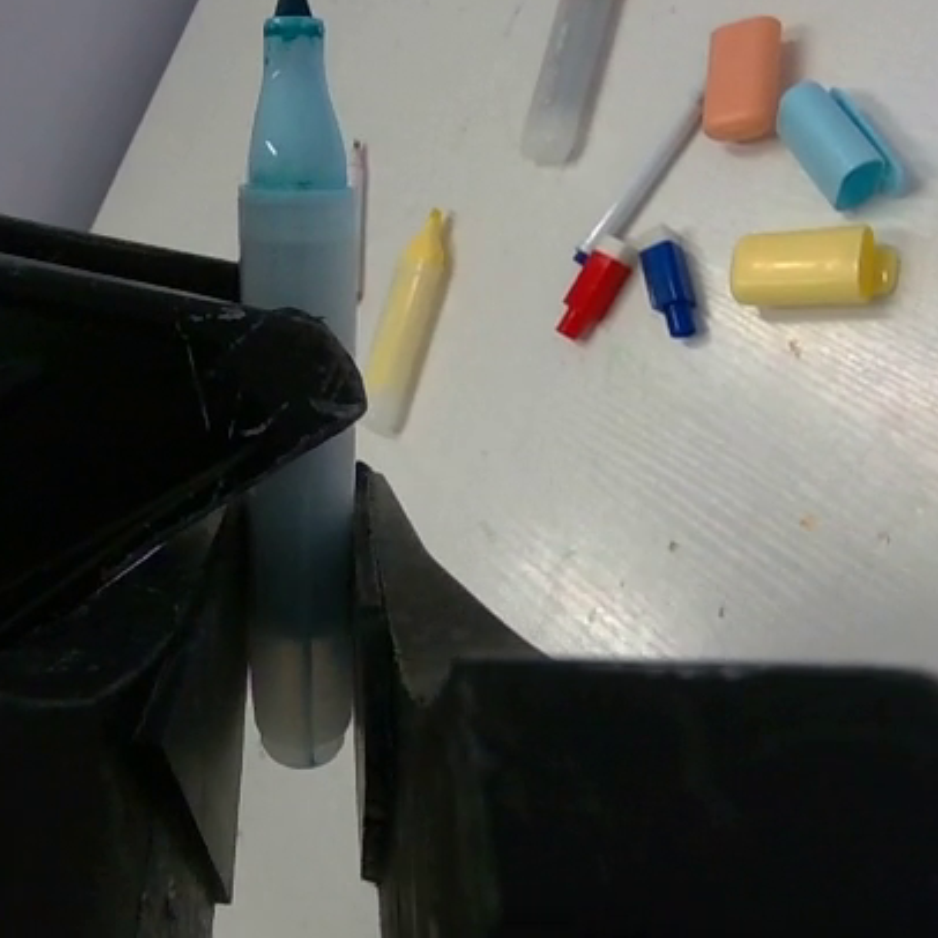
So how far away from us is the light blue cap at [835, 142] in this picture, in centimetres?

Depth: 27.7 cm.

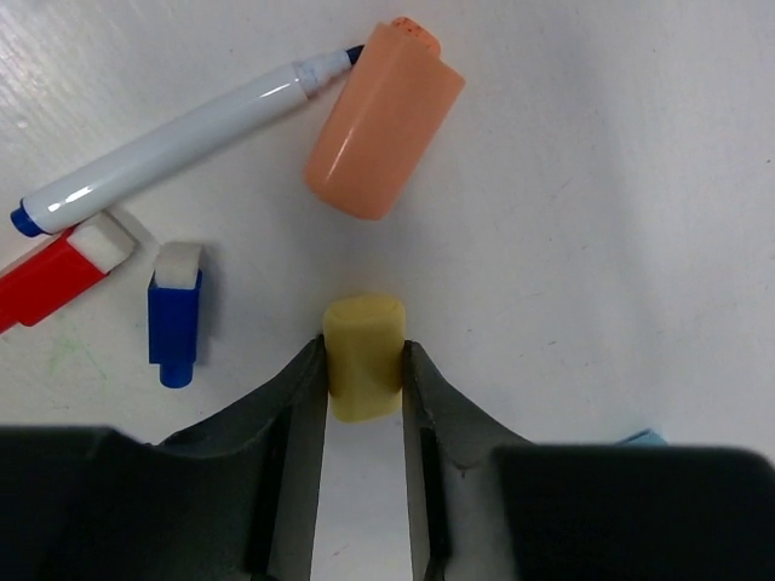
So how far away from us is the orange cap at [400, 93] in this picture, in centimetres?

Depth: 10.0 cm.

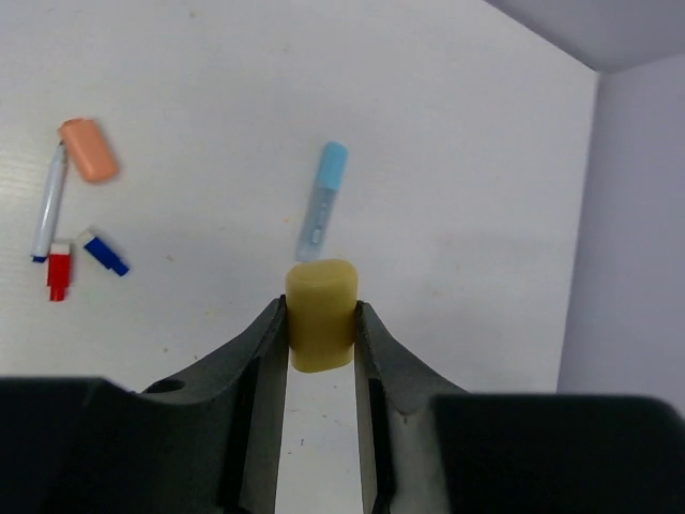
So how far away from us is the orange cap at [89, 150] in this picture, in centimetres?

Depth: 28.7 cm.

